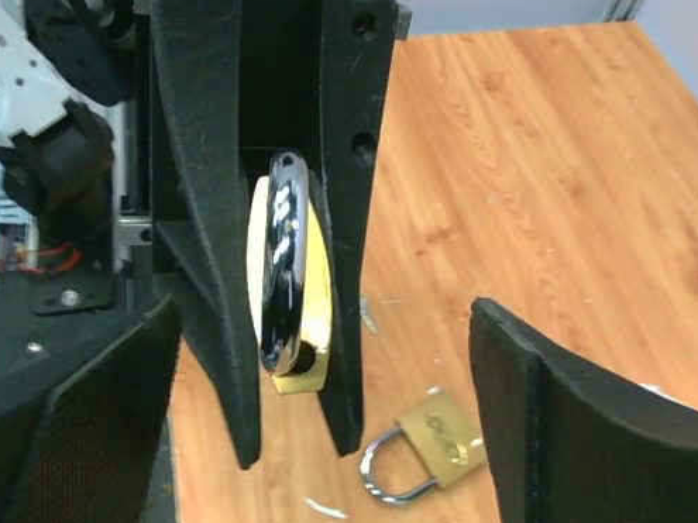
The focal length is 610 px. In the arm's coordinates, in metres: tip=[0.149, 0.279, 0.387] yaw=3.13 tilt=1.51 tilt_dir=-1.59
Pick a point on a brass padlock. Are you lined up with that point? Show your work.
Brass padlock: at (440, 433)
Where the gripper would land if lowered vertically: (325, 312)
Error right in the image ≈ 0.129 m
Error up in the image ≈ 0.099 m (measured parallel to the ground, though from here the point appears below the landing spot)
Image right, in the arm's axes = (cos(yaw), sin(yaw)) = (cos(3.13), sin(3.13)) = (-1.000, 0.012)
Image up, in the arm's axes = (-sin(yaw), cos(yaw)) = (-0.012, -1.000)
Move = error right · image right + error up · image up = 0.129 · (-1.000, 0.012) + 0.099 · (-0.012, -1.000) = (-0.130, -0.097) m
New position = tip + move = (0.149, 0.279) + (-0.130, -0.097) = (0.019, 0.182) m
Distance to move = √((-0.130)² + (-0.097)²) = 0.162 m
Lined up (within 0.02 m)? 0.162 ≥ 0.02, so no
